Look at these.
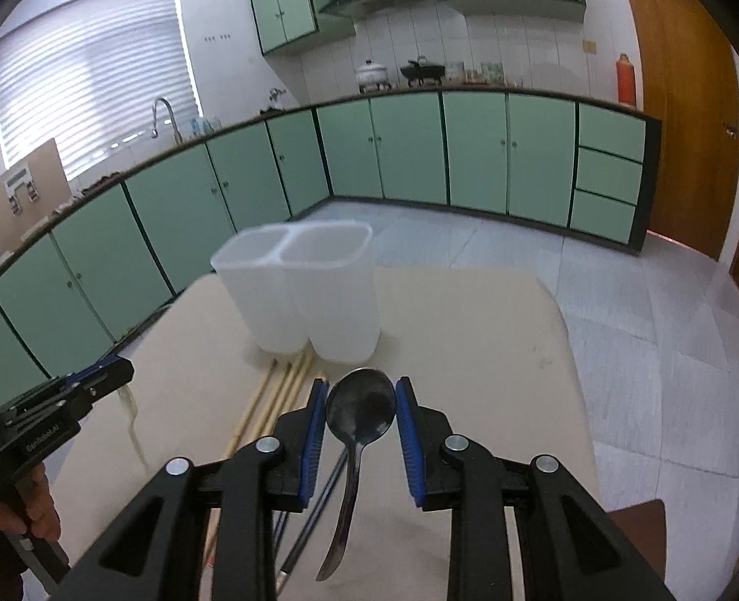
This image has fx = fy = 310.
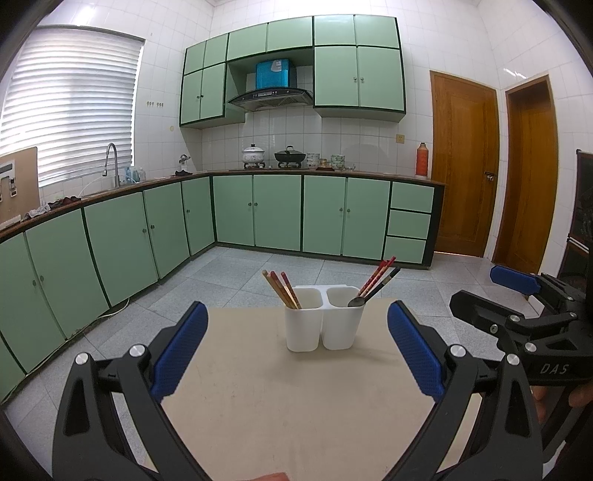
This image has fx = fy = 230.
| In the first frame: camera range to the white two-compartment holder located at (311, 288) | 0.24 m. |
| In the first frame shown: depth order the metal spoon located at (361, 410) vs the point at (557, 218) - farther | The point at (557, 218). |
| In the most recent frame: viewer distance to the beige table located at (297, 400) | 0.32 m. |
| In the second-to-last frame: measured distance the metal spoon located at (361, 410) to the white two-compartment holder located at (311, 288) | 0.15 m. |
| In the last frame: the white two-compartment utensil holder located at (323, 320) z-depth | 0.41 m. |
